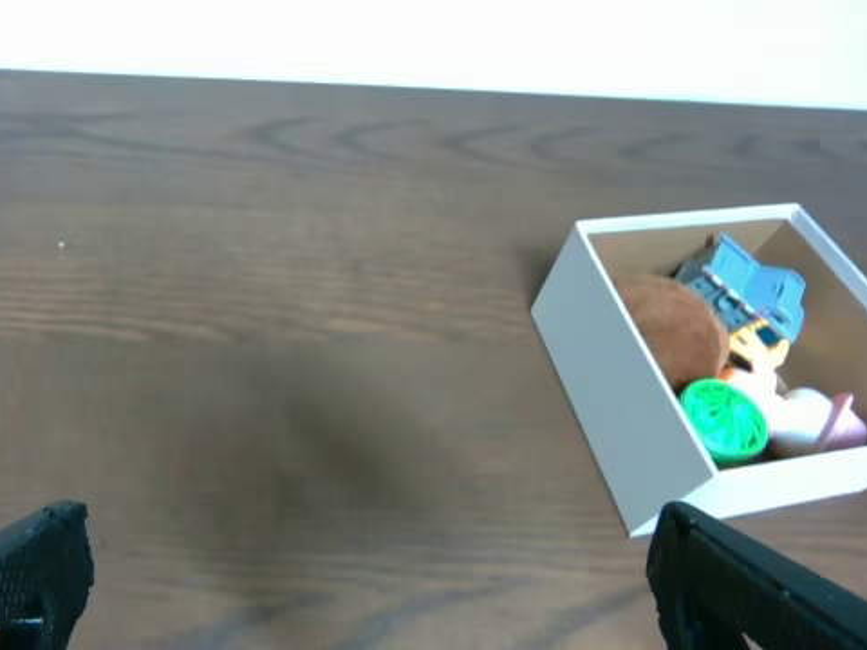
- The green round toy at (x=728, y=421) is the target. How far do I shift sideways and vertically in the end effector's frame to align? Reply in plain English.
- To center the green round toy at (x=728, y=421) on the tool axis, the gripper moves 0.219 meters to the right and 0.132 meters down.
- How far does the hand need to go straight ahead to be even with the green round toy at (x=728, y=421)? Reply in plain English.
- The approach-axis offset between the TCP and the green round toy at (x=728, y=421) is 0.216 meters.
